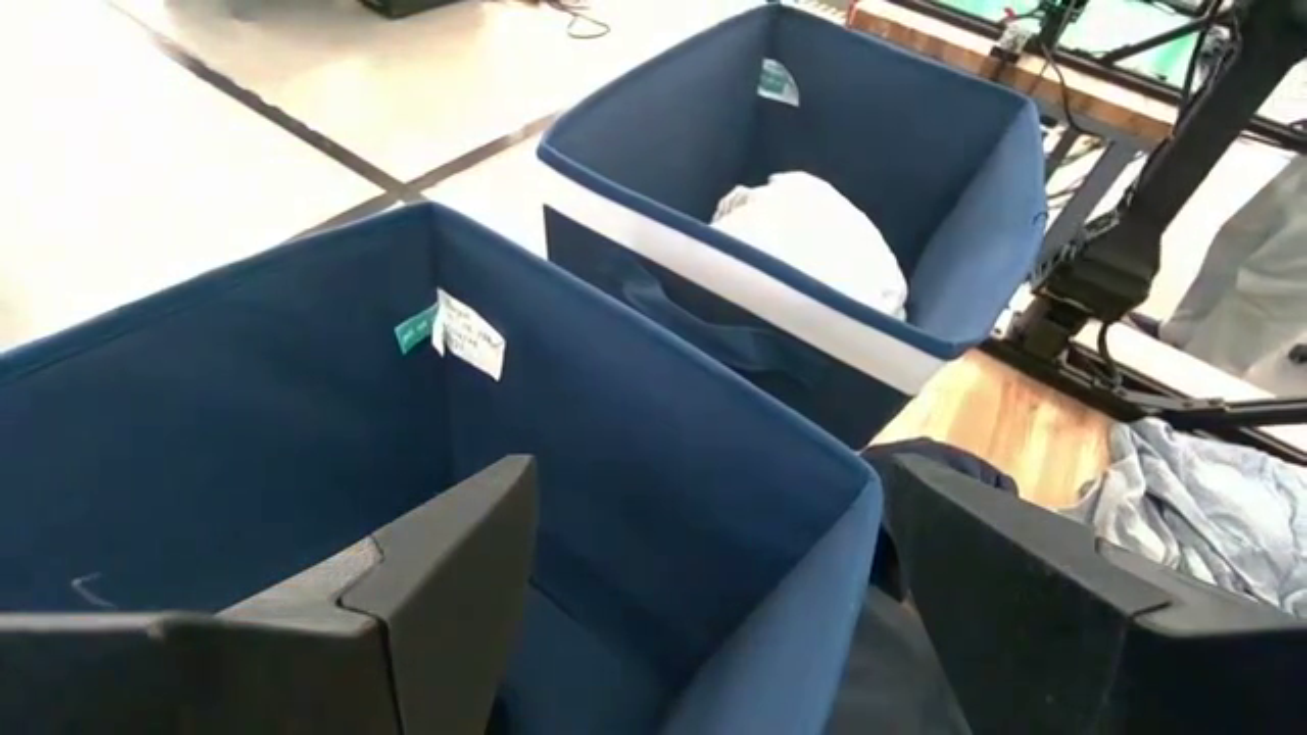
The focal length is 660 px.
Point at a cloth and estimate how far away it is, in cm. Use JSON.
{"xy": [791, 215], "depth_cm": 52.4}
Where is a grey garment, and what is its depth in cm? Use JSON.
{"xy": [1195, 501], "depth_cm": 57.6}
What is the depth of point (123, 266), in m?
1.73
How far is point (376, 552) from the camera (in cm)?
7.2
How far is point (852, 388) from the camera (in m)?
0.37
